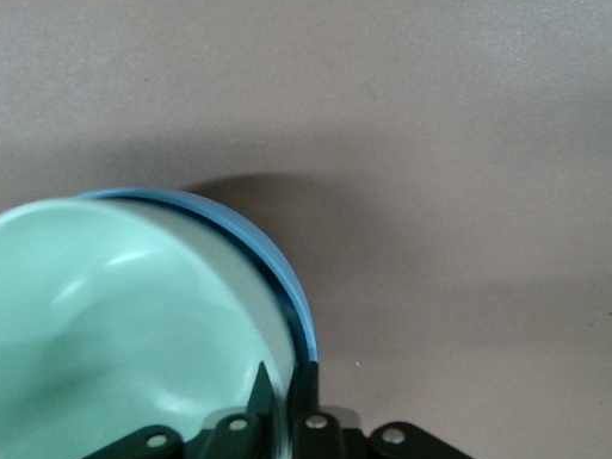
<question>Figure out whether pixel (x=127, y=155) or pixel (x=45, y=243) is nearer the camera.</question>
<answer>Pixel (x=45, y=243).</answer>
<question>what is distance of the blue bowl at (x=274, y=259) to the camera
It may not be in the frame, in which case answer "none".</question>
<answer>16.5 cm.</answer>
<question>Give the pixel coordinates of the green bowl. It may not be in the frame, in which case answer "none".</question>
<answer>(x=91, y=337)</answer>
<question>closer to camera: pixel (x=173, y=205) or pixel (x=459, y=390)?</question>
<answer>Pixel (x=173, y=205).</answer>
